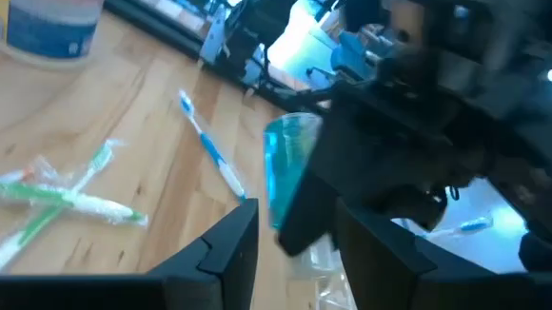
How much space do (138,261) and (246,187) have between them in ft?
0.580

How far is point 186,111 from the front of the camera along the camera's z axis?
45.1cm

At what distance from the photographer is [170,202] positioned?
1.118 feet

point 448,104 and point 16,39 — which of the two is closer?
point 448,104

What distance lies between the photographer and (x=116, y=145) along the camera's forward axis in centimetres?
34.7

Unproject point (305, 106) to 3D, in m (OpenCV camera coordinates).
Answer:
(0.060, -0.100, 0.641)

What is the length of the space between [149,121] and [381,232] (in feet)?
1.258

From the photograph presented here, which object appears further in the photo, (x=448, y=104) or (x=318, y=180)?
(x=318, y=180)

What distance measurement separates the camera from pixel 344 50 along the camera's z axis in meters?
2.608

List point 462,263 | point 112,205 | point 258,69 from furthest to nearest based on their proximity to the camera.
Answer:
point 258,69
point 112,205
point 462,263

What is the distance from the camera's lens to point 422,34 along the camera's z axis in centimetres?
10.3

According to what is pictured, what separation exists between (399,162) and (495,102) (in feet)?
0.154

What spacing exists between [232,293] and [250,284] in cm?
2.7

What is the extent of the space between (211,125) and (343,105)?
357 mm

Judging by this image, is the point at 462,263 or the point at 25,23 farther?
the point at 25,23

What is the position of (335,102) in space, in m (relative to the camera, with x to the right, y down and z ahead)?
(0.027, -0.024, 0.143)

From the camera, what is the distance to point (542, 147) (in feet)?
0.414

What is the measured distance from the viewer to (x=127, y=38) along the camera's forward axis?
1.607 ft

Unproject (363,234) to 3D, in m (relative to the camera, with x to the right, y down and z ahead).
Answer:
(0.023, 0.021, 0.082)

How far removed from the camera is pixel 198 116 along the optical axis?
46.5 cm

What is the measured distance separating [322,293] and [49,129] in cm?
35.7

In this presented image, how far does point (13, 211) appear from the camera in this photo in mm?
247

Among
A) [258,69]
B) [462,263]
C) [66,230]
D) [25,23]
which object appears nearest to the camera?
[462,263]
